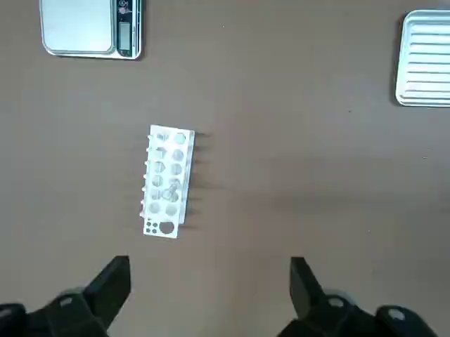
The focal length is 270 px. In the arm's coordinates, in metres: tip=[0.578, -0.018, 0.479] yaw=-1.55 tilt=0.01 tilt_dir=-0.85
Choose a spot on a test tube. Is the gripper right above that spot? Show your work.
Test tube: at (171, 194)
Going straight down, the gripper lands at: (224, 169)
Offset right in the picture ≈ -0.104 m
Offset up in the picture ≈ -0.040 m
Picture right, in the arm's axes = (cos(yaw), sin(yaw)) = (cos(-1.55), sin(-1.55)) = (0.021, -1.000)
Picture up, in the arm's axes = (-sin(yaw), cos(yaw)) = (1.000, 0.021)
Move = offset right × picture right + offset up × picture up = -0.104 × (0.021, -1.000) + (-0.040) × (1.000, 0.021) = (-0.042, 0.103) m
Target = tip + move = (0.578, -0.018) + (-0.042, 0.103) = (0.536, 0.085) m
Distance to move = √((-0.042)² + 0.103²) = 0.111 m
Lined up (within 0.02 m)? 0.111 ≥ 0.02, so no
